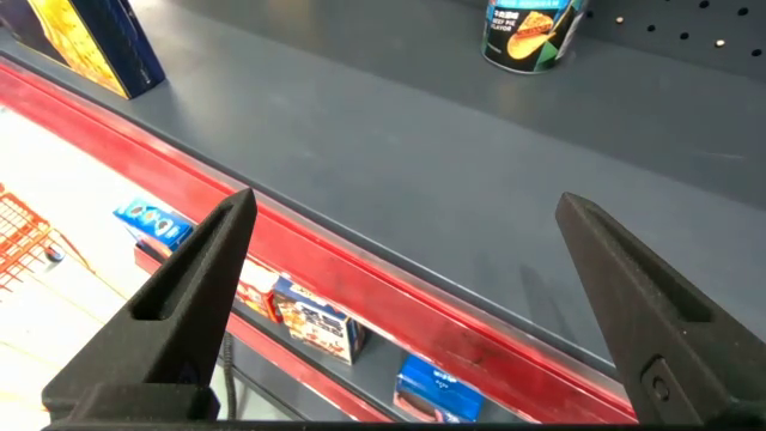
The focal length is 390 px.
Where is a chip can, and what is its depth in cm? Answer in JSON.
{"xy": [530, 25], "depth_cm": 29.1}
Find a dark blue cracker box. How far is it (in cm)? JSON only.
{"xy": [432, 395], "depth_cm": 40.7}
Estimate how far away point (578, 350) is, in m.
0.18
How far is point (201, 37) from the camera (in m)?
0.35
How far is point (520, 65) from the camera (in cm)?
31.3
